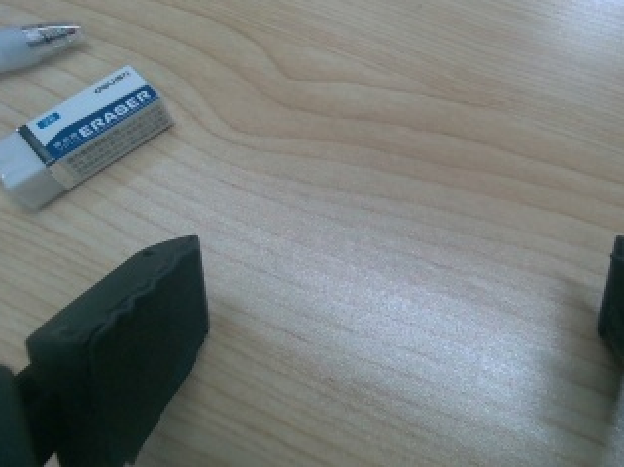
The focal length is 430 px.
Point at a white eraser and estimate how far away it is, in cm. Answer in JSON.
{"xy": [102, 123], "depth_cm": 11.3}
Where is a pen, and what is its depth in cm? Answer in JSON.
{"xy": [14, 46], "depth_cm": 13.1}
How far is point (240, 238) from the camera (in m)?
0.110
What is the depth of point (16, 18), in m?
0.149
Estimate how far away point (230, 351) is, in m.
0.097
